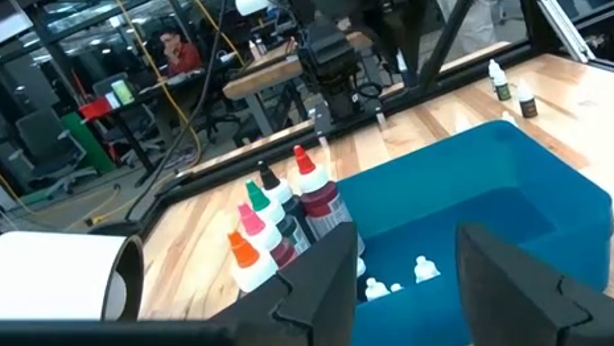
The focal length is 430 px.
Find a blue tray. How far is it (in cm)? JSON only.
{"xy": [486, 178], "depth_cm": 42.8}
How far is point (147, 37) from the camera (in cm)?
345.6
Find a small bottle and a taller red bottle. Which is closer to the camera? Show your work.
Small bottle: at (523, 91), depth ≈ 55.1 cm
Taller red bottle: at (328, 211), depth ≈ 36.4 cm
Compare the depths: 36.4 < 55.1
Closer: taller red bottle
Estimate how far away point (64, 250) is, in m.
0.331
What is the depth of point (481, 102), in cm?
65.1
